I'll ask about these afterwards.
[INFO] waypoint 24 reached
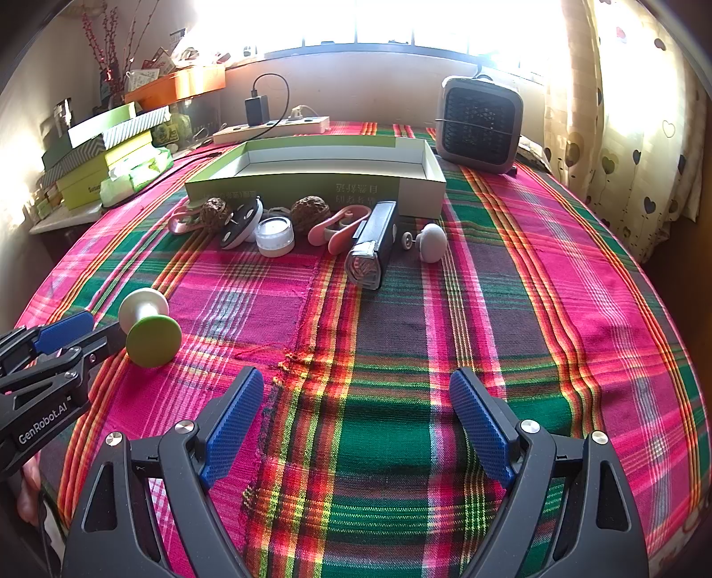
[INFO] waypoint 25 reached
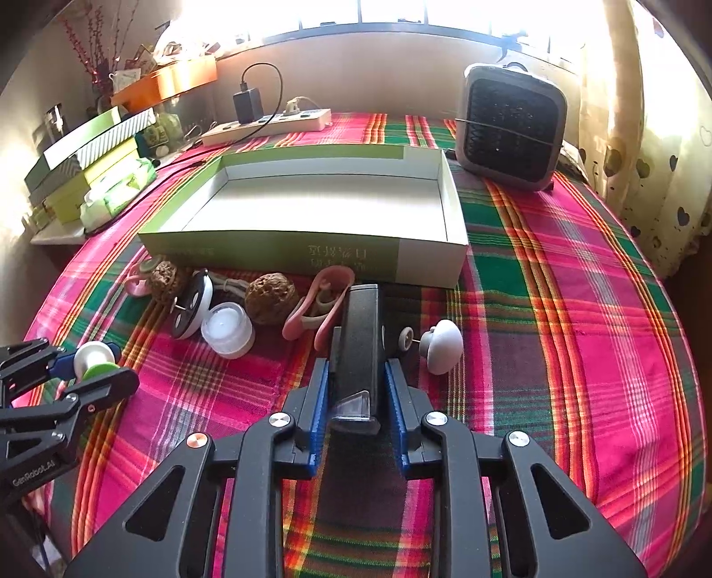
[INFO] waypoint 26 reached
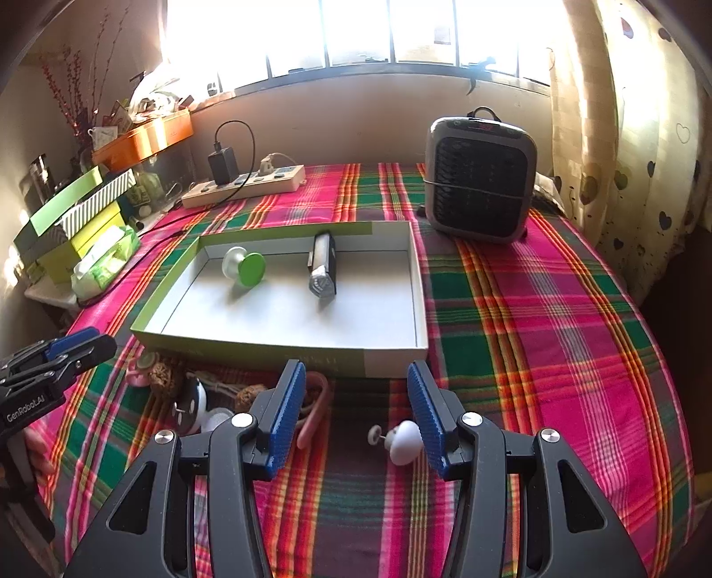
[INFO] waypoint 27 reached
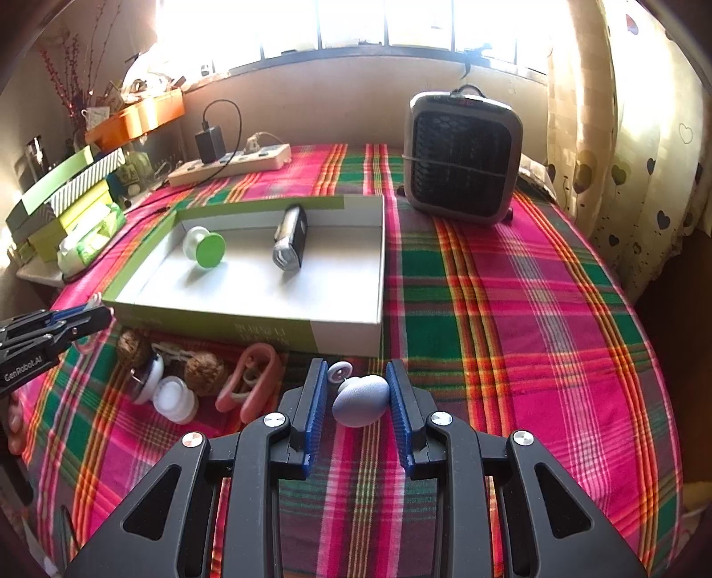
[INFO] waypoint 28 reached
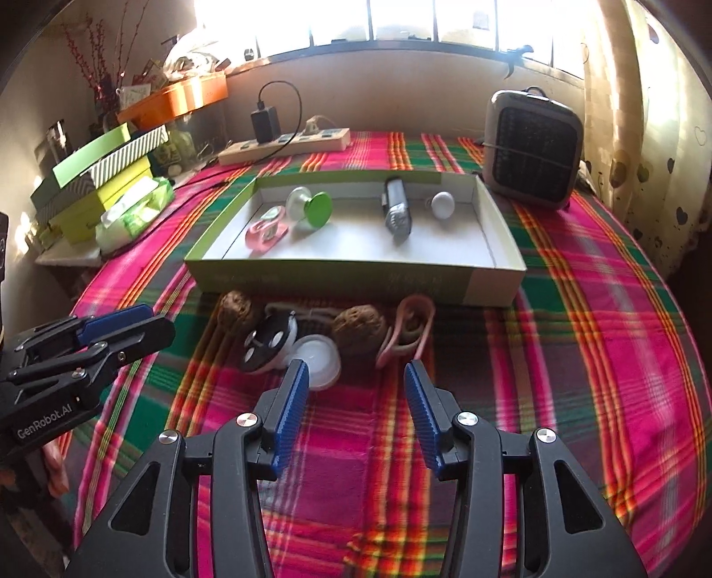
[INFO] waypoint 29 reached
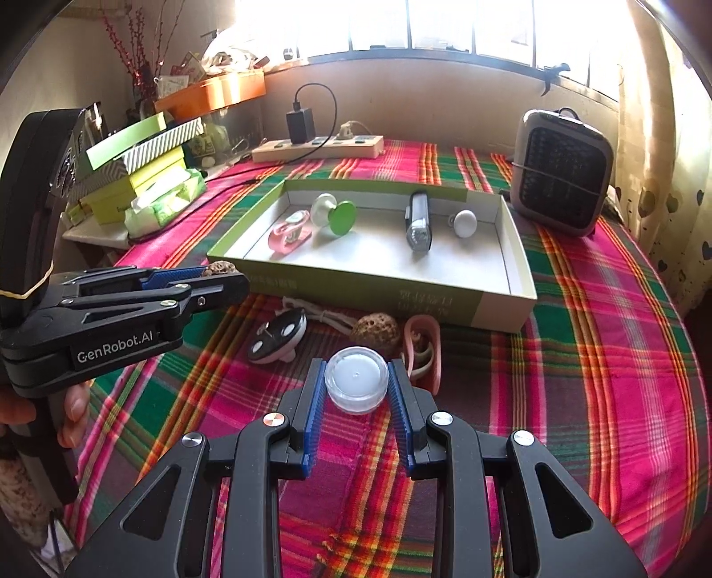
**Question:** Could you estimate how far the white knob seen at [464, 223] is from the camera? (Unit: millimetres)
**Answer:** I'd estimate 230 mm.

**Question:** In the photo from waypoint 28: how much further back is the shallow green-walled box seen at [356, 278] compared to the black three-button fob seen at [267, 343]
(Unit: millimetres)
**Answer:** 24 mm behind.

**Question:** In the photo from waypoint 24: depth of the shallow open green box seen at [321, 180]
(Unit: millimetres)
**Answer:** Approximately 205 mm.

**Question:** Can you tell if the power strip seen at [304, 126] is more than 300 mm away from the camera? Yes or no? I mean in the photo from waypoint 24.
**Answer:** yes

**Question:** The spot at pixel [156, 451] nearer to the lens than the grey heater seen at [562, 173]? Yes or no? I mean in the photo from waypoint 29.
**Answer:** yes

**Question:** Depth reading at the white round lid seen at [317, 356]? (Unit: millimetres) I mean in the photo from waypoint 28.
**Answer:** Around 141 mm.

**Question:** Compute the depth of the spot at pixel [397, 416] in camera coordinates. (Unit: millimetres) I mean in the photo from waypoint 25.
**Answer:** Maybe 82 mm.

